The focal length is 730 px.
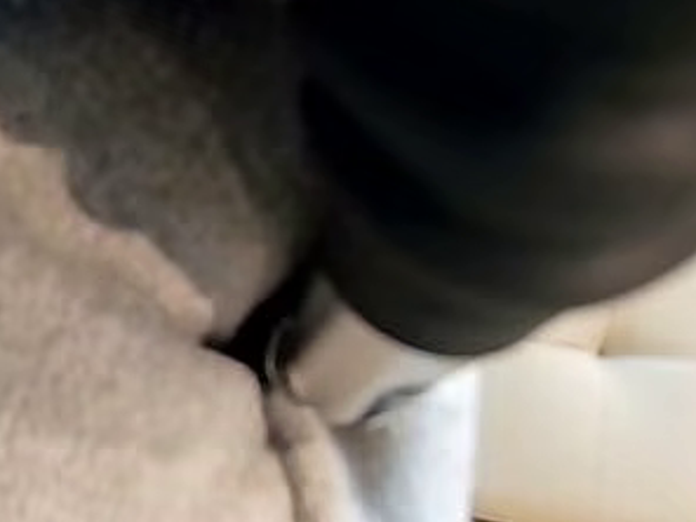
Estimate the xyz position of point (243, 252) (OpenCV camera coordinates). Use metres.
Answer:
(-0.012, -0.001, 0.086)

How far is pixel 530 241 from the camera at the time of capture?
68 mm

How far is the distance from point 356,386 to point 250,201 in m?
0.027

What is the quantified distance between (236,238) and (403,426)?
3.6 centimetres

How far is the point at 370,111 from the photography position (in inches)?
2.71

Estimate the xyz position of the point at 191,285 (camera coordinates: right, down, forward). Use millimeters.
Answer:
(-18, 3, 84)

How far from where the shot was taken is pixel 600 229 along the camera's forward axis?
0.066 meters

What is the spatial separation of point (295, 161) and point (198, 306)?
0.81 inches

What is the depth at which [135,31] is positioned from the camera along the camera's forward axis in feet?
0.272

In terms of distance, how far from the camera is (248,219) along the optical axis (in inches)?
3.36

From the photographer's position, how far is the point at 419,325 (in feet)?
0.266

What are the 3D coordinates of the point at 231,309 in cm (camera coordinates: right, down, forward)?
(-1.4, 0.6, 8.7)

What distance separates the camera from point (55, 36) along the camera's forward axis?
82mm

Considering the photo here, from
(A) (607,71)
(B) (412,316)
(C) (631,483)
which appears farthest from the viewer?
(C) (631,483)

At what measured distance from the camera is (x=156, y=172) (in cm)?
8.2

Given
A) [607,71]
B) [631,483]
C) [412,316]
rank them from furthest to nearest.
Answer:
[631,483] > [412,316] > [607,71]

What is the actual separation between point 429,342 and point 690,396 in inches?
33.37

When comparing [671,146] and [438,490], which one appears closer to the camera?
[671,146]

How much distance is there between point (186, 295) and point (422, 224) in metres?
0.029

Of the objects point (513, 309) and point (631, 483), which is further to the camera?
point (631, 483)

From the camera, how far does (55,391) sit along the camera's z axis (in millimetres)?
76

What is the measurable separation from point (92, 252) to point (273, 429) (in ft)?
0.107
